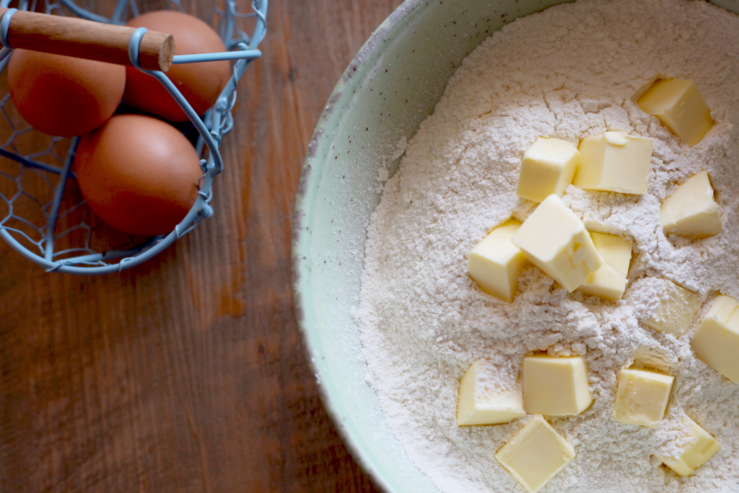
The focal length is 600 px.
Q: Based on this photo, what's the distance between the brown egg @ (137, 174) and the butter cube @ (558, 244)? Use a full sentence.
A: The brown egg @ (137, 174) and the butter cube @ (558, 244) are 16.2 centimeters apart.
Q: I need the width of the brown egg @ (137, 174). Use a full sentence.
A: The physical width of the brown egg @ (137, 174) comes out to 4.7 centimeters.
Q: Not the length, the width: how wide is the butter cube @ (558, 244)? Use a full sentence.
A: The estimated width of the butter cube @ (558, 244) is 2.2 centimeters.
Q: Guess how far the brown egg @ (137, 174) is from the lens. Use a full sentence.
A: In camera coordinates, the brown egg @ (137, 174) has a depth of 23.6 centimeters.
